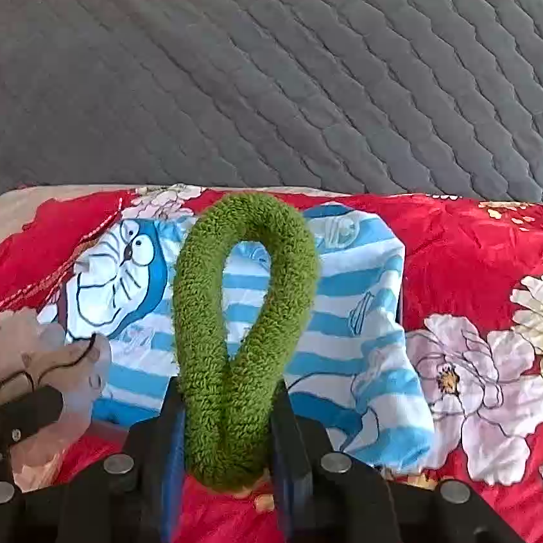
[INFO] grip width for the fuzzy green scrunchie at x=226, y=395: 3.5 cm.
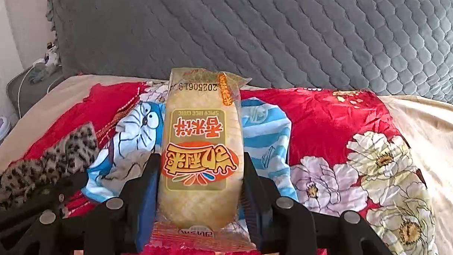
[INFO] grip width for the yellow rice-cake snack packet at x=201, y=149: 3.8 cm.
